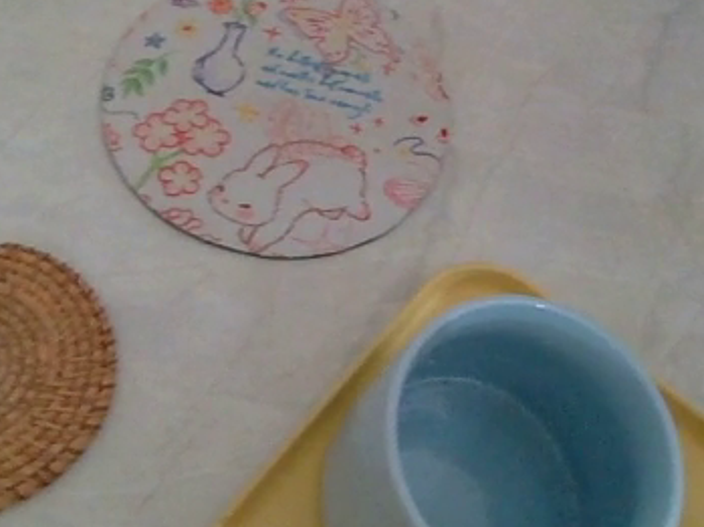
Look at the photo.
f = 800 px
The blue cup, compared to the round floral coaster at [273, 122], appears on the right side in the image.
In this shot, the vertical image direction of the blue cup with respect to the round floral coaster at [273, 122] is down.
